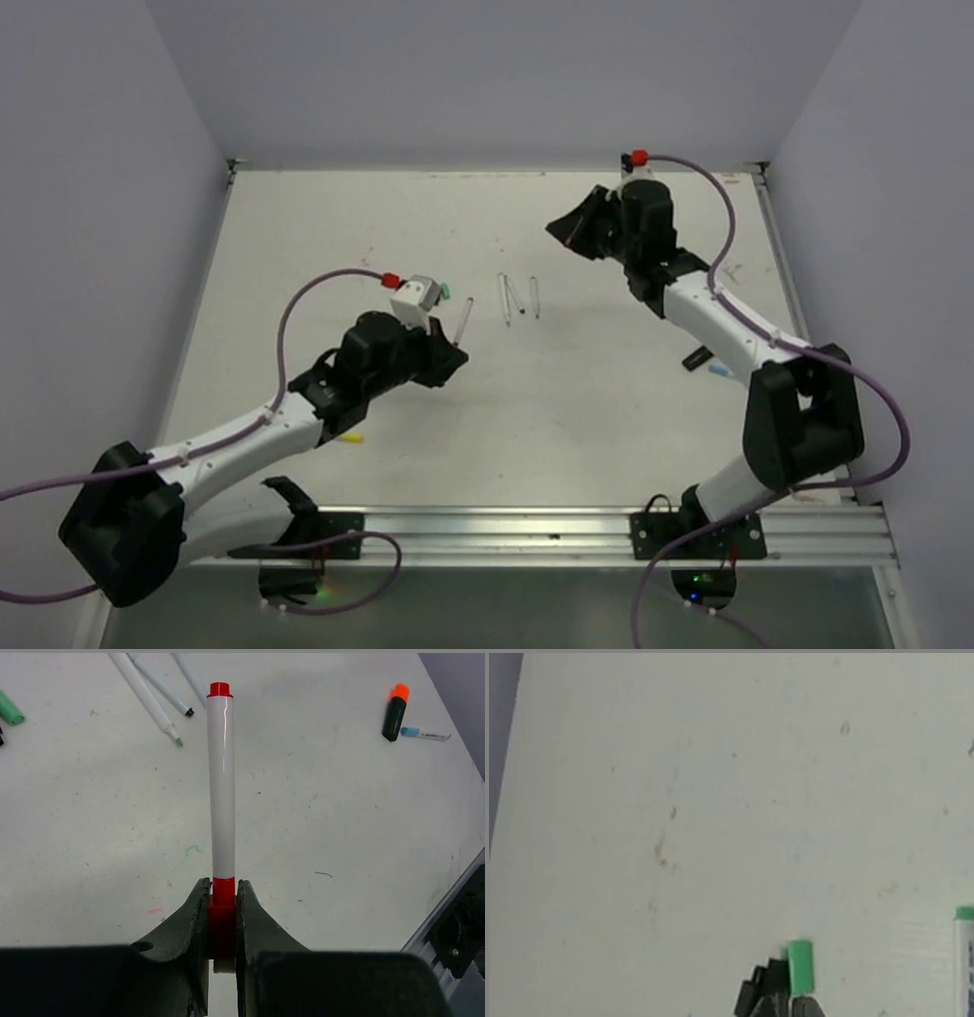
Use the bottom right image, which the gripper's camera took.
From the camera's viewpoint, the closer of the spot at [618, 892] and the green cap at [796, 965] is the green cap at [796, 965].
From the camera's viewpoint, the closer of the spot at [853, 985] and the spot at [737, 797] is the spot at [853, 985].
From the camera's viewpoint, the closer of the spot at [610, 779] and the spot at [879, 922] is the spot at [879, 922].
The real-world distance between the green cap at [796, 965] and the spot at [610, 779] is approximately 0.28 metres.
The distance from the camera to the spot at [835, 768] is 0.42 metres.
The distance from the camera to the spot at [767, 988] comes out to 0.41 metres.
